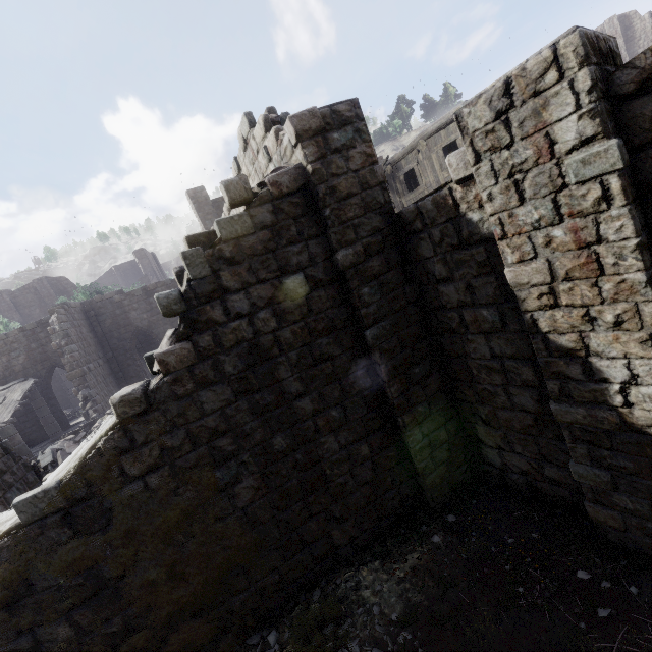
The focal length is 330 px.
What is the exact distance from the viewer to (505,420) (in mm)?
5707

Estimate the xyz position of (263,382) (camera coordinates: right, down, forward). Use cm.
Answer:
(-105, 94, 545)

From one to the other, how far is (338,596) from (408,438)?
9.28 ft

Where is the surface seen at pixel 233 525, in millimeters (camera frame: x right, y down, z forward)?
(-1487, 3212, 5258)

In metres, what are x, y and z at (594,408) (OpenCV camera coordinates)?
(3.39, 1.04, 4.12)

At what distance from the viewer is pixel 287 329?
18.2 ft

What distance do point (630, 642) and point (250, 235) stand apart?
707 cm

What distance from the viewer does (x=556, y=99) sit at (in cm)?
321

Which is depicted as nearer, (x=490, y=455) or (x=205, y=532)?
(x=205, y=532)

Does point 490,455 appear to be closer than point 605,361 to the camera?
No

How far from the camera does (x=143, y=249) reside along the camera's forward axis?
43844mm

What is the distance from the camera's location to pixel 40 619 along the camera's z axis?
442 centimetres

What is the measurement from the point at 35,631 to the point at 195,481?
8.63ft

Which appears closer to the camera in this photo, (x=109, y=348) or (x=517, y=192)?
(x=517, y=192)

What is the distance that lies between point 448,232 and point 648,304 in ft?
8.39

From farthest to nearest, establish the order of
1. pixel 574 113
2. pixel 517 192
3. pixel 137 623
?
pixel 137 623
pixel 517 192
pixel 574 113

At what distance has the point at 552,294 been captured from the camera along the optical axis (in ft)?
13.0

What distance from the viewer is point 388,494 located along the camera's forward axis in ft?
20.8

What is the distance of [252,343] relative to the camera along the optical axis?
5359 mm

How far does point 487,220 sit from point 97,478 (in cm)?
662

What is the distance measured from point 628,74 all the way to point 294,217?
13.8 feet

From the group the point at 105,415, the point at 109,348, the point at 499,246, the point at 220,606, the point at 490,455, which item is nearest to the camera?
the point at 499,246

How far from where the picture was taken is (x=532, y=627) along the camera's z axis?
4.18 m
